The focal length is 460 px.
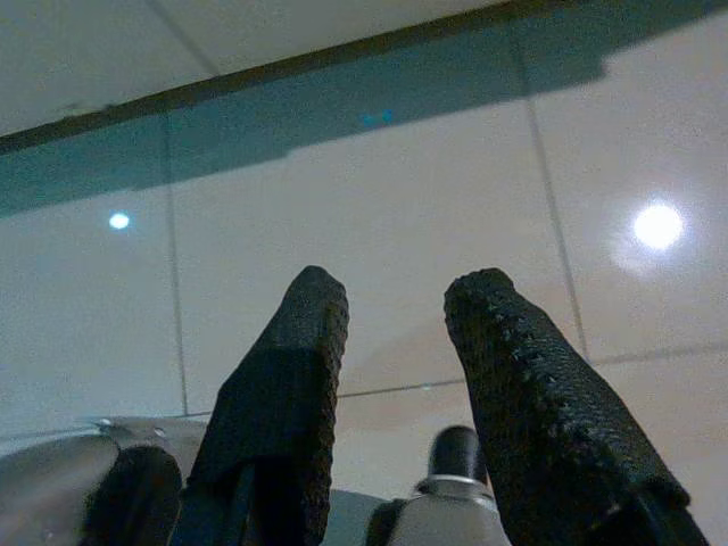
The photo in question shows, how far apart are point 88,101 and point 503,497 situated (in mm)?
885

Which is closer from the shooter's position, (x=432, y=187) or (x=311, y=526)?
(x=311, y=526)

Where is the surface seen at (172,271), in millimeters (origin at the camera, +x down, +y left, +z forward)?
(-1, 289, 698)

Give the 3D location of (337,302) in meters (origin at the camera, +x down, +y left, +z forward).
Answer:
(0.006, 0.005, 0.086)

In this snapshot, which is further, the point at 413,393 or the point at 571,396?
the point at 413,393

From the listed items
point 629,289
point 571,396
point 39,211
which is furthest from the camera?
point 39,211

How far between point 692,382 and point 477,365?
645 mm

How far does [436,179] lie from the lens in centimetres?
64.9

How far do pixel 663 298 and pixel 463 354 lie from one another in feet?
2.04

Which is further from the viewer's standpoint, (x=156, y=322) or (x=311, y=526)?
(x=156, y=322)

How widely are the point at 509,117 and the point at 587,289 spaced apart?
260 mm

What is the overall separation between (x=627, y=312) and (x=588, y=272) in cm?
7.0

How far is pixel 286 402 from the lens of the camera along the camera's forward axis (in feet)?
0.20

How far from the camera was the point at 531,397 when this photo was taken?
0.207 feet

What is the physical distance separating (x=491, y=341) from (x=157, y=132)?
0.77 meters

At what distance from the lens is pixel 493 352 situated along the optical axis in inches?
2.95

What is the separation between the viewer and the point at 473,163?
0.64 metres

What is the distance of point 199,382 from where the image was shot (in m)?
0.67

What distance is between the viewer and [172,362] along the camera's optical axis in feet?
2.23

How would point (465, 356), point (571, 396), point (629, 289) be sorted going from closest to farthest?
point (571, 396) → point (465, 356) → point (629, 289)

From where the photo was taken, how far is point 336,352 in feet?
0.25

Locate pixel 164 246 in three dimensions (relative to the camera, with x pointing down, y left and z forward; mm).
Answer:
(-40, 305, 706)

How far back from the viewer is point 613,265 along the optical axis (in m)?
0.60
